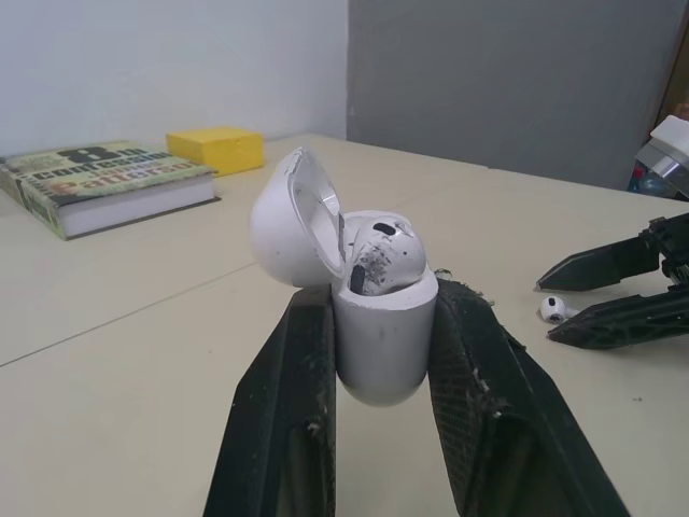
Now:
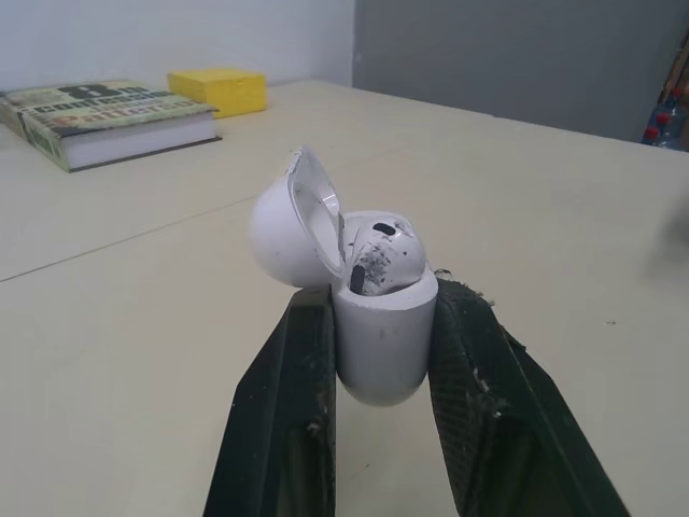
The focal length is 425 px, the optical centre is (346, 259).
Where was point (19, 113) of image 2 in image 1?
[18, 180]
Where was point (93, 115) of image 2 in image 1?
[91, 181]
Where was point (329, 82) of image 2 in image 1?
[324, 135]
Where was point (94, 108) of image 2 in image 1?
[93, 173]
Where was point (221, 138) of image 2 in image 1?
[220, 198]
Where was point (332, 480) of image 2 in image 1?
on the gripper
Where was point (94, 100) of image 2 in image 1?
[93, 164]
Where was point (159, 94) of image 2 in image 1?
[158, 156]
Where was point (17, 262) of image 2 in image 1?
[10, 345]
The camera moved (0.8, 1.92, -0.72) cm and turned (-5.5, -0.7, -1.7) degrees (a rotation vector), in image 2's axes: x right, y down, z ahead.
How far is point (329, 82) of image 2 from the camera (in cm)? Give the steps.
Match in image 1: (324, 135)
Lens distortion: small
Without the rotation = (324, 135) rotated by (5.5, 0.7, 1.7) degrees = (333, 89)
Shift in y = 89 − 82 = 7 px, too small to triangulate
Estimated depth ≈ 84.4 cm
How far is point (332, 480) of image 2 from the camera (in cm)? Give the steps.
Match in image 1: it moves with the camera, so can't triangulate
Estimated depth ≈ 6.5 cm
